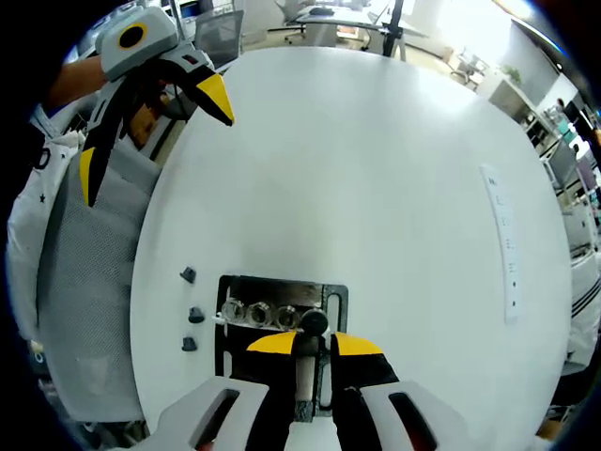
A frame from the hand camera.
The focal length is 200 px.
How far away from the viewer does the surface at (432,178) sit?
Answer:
246 millimeters.
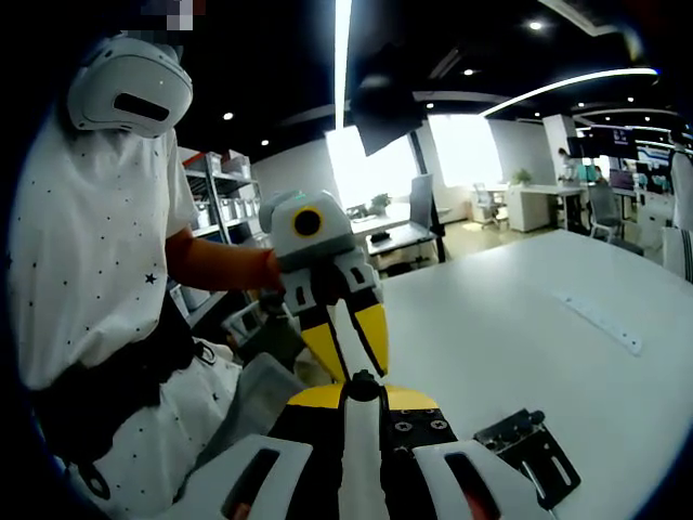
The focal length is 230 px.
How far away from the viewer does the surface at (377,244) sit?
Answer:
961 millimeters.
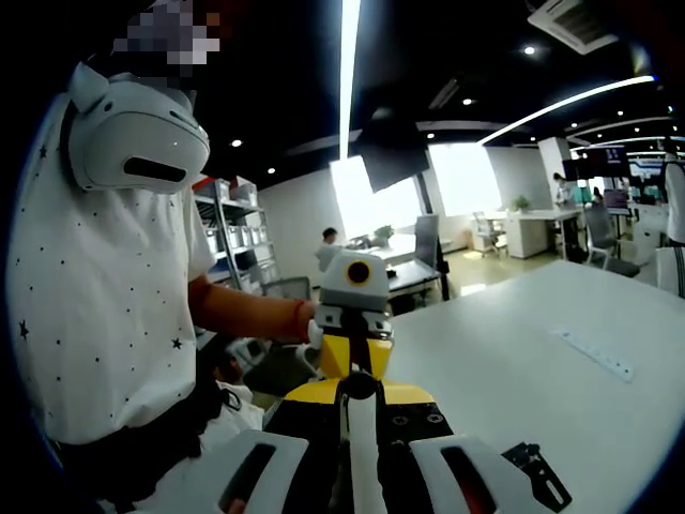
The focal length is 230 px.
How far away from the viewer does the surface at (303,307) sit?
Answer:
358 millimeters.
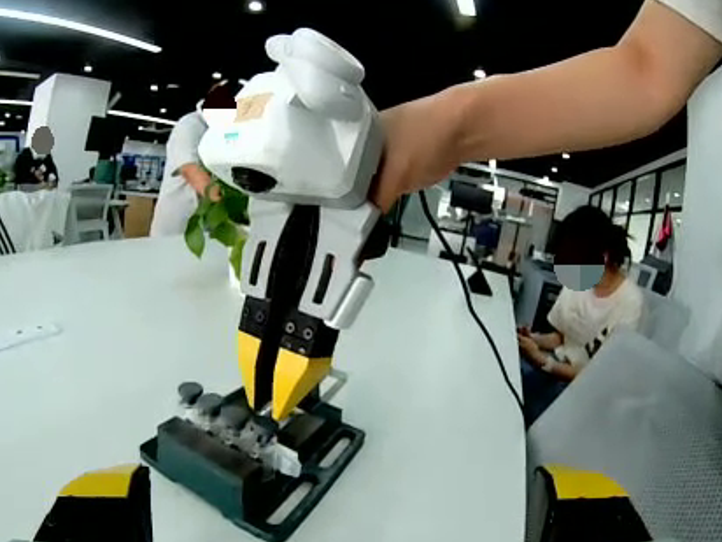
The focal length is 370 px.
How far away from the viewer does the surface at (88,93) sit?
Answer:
3572 millimeters.
